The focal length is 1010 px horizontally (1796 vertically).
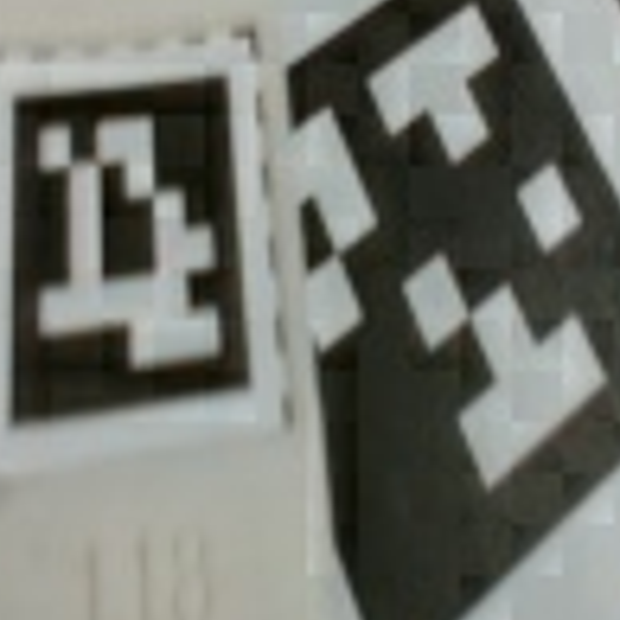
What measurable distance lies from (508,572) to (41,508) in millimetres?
53

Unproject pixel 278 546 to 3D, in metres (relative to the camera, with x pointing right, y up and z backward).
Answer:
(-0.003, -0.011, -0.081)

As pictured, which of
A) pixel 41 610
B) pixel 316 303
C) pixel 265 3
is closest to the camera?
pixel 41 610

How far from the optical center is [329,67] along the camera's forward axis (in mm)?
133

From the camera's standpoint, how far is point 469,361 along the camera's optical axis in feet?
0.393

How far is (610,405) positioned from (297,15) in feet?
0.163

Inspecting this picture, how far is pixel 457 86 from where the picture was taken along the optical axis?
0.438 feet

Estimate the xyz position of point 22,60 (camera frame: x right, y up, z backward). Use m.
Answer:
(-0.027, 0.013, -0.096)

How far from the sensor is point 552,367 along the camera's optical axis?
12.0 centimetres

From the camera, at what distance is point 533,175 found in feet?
0.425

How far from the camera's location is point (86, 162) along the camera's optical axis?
9.3 cm

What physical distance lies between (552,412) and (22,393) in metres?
0.063

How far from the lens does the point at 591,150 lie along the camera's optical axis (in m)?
0.132

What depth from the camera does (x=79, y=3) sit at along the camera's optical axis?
99 millimetres

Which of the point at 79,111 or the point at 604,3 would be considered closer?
the point at 79,111

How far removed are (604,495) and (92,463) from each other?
61 millimetres

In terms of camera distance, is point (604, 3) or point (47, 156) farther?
point (604, 3)

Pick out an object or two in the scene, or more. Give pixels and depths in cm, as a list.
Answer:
- marker board [616,3]: 14.1 cm
